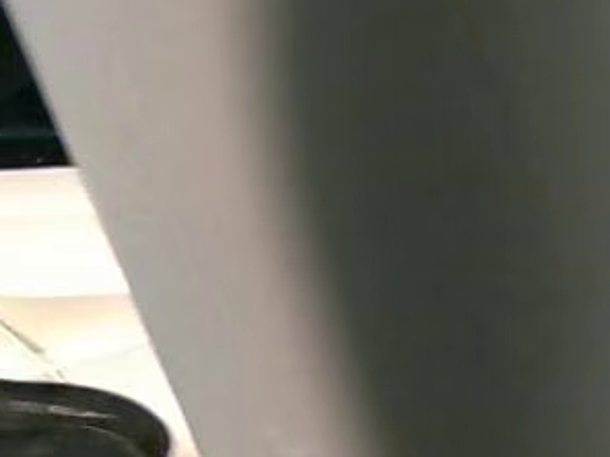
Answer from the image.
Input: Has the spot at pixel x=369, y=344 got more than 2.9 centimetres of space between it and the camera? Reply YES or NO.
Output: YES
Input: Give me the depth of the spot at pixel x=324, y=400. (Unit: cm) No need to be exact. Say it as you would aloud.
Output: five centimetres
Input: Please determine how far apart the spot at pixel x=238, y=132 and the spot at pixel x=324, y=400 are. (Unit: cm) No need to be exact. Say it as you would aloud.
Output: two centimetres
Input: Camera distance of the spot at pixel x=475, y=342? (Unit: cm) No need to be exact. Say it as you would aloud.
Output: five centimetres
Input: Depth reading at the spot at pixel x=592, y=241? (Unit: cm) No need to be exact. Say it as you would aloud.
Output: five centimetres
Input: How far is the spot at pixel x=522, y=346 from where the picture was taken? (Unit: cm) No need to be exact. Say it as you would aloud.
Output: five centimetres
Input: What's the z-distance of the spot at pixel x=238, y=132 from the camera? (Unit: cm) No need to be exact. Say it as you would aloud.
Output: five centimetres
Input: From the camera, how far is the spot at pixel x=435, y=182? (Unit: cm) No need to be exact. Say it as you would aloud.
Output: five centimetres
